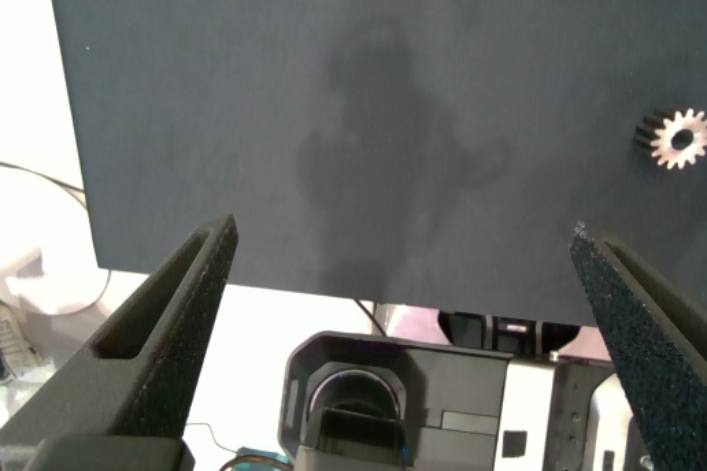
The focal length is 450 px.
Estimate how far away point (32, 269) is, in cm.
127.1
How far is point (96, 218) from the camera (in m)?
0.374
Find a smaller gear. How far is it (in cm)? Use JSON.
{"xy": [673, 132], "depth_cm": 30.8}
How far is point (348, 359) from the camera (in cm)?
46.1
